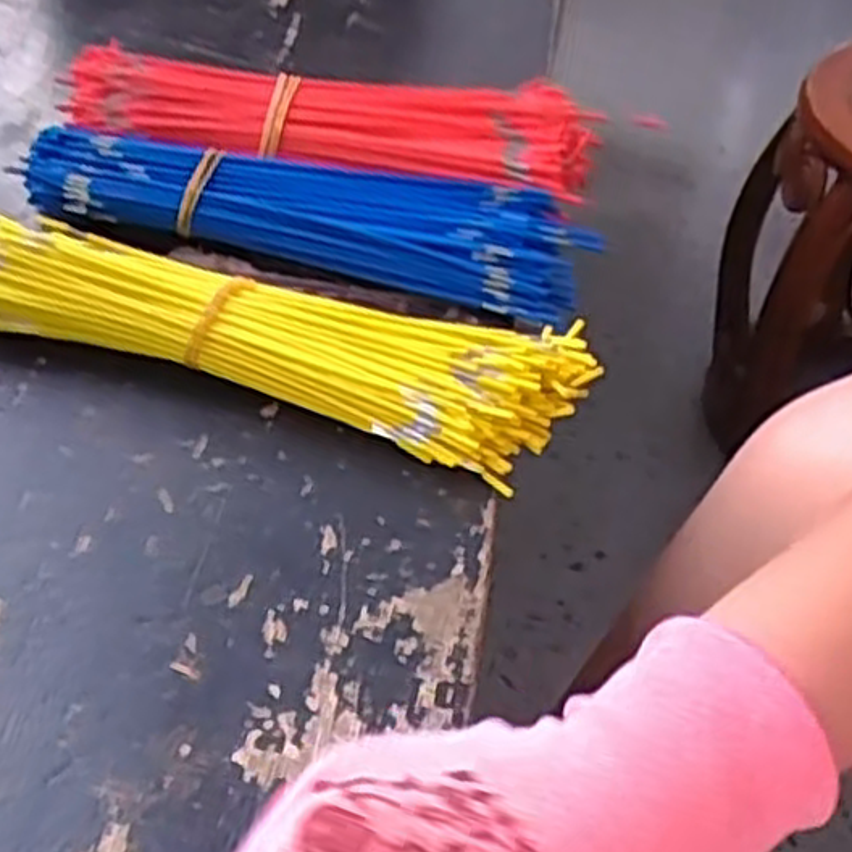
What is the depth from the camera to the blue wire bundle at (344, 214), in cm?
50.2
